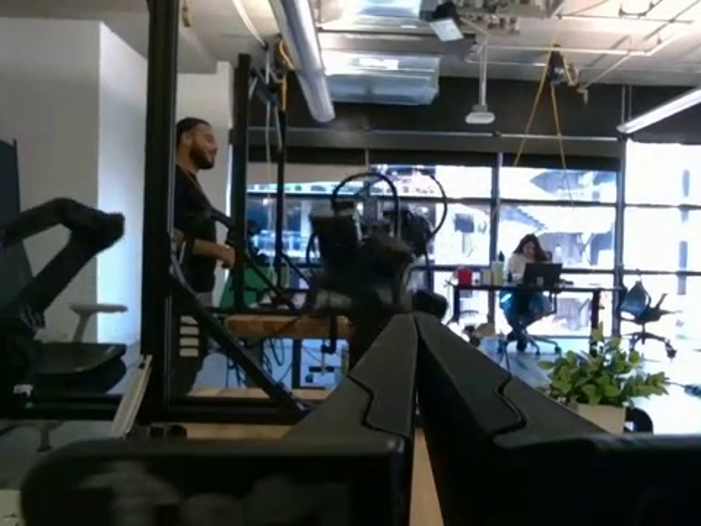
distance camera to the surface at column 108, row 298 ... 378.5 centimeters.
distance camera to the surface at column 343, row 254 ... 60.0 centimeters.
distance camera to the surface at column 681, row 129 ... 446.3 centimeters.
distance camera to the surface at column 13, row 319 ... 79.2 centimeters.
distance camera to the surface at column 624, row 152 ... 450.8 centimeters.
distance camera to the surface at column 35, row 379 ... 83.9 centimeters.
